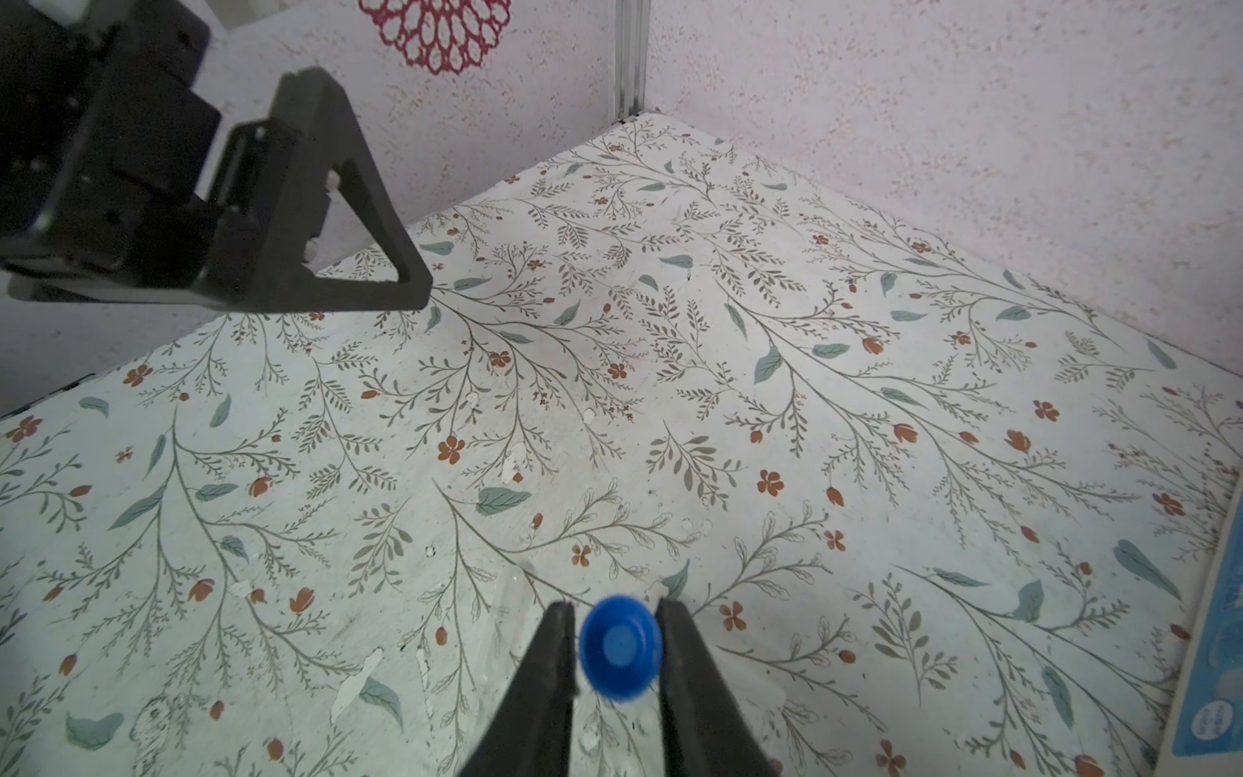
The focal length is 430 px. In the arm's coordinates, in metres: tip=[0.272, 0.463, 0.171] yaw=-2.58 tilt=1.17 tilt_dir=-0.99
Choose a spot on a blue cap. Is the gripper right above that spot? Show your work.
Blue cap: pixel (619, 640)
Spot straight below the gripper: (612, 625)
Gap right in the picture ~ 0.002 m
Gap up in the picture ~ -0.005 m
Picture right, in the arm's axes = (cos(yaw), sin(yaw)) = (cos(-2.58), sin(-2.58)) = (-0.846, -0.533)
Picture up, in the arm's axes = (-sin(yaw), cos(yaw)) = (0.533, -0.846)
Move = gap right * picture right + gap up * picture up = 0.002 * (-0.846, -0.533) + (-0.005) * (0.533, -0.846) = (-0.004, 0.003) m
Goal = tip + move = (0.272, 0.463) + (-0.004, 0.003) = (0.268, 0.466) m
Distance to move = sqrt((-0.004)**2 + 0.003**2) = 0.005 m
Lined up (within 0.02 m)? 0.005 < 0.02, so yes
